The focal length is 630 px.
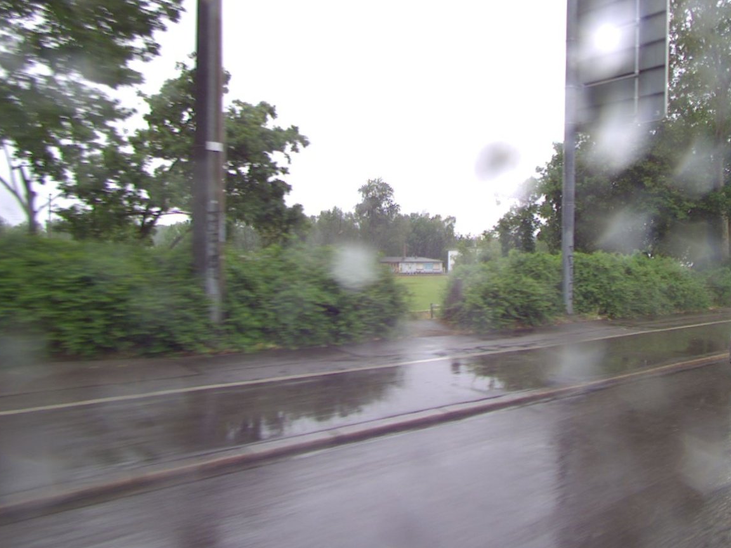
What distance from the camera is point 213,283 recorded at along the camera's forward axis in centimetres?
937

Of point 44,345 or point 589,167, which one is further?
point 589,167

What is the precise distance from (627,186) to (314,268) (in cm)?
1692

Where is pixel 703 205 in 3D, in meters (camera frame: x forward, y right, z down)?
(22.74, 12.58, -2.46)

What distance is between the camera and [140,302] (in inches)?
318

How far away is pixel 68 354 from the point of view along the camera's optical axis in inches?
315

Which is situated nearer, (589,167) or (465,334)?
(465,334)

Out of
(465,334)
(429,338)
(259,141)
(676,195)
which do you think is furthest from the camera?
(676,195)

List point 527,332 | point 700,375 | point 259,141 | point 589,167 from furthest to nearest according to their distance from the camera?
point 589,167, point 259,141, point 527,332, point 700,375

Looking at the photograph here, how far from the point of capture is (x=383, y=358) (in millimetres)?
9034

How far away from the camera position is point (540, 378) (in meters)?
15.4

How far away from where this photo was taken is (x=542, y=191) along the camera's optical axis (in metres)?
24.3

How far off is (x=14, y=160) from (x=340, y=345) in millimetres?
11525

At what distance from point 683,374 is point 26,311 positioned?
27.4ft

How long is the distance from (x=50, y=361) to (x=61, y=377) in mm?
783

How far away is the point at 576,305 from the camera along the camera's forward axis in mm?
15223

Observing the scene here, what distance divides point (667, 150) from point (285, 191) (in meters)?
15.2

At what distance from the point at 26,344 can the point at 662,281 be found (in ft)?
51.7

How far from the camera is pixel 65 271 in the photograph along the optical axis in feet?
26.0

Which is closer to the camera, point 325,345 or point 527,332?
point 325,345

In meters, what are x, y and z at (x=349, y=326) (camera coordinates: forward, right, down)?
(10.37, -0.24, 0.84)

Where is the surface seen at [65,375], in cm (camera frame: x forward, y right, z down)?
(727, -335, 109)

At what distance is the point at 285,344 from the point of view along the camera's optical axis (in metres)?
9.86
